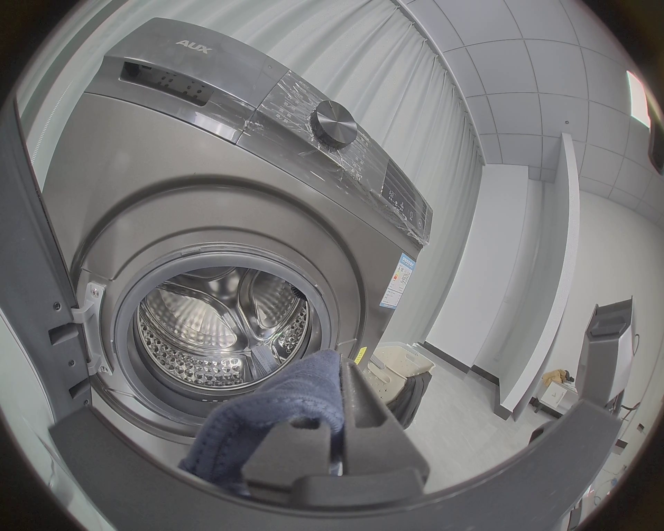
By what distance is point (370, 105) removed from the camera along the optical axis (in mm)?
791

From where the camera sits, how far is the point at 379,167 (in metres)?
0.239

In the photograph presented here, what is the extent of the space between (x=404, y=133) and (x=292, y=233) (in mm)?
1245

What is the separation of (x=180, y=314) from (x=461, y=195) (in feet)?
7.980

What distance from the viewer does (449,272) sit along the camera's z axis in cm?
194.9

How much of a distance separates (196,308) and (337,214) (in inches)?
18.01

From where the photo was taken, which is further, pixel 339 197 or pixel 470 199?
pixel 470 199

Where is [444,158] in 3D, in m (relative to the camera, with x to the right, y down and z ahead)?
(1.005, -0.954, 1.292)

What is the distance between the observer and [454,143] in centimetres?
135.7

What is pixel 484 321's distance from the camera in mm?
1684

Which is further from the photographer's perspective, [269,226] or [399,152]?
[399,152]

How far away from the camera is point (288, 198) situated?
7.46 inches

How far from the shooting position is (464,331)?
181.8cm

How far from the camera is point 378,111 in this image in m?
0.827

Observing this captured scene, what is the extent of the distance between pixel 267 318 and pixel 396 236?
0.464 metres

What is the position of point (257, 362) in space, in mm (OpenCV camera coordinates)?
(-213, 278, 451)

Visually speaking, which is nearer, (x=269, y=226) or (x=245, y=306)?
(x=269, y=226)

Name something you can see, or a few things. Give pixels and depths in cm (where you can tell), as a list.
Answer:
- garment (277,412)
- drum (222,326): 46.2 cm
